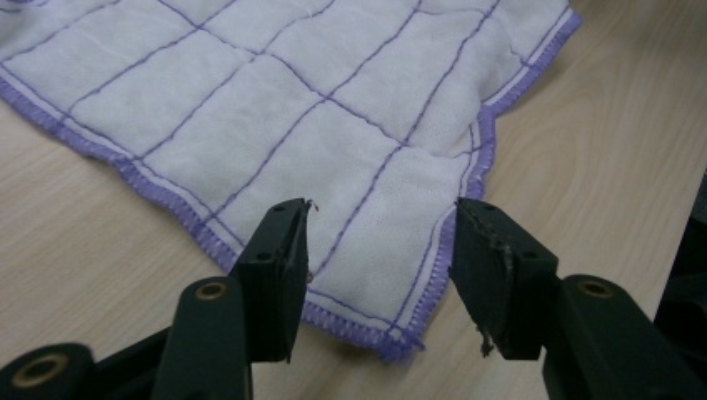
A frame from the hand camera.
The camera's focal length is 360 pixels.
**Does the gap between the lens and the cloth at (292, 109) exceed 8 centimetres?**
yes

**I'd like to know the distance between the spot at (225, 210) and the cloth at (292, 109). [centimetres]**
That's roughly 5.8 centimetres.

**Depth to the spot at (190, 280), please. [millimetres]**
Maybe 126 millimetres.

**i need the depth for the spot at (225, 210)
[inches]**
Estimated at 5.5 inches.

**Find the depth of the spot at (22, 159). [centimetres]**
I'd estimate 14.4 centimetres.

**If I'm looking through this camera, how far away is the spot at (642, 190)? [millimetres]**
Somewhere near 163 millimetres.

